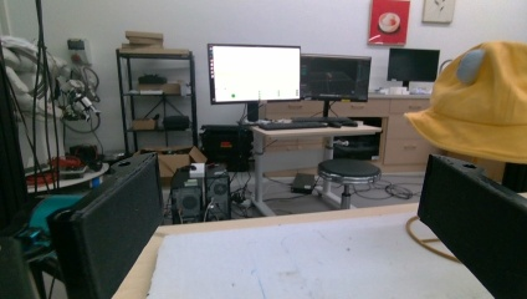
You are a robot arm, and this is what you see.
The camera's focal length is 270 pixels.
Check the length of the blue ear.

42 mm

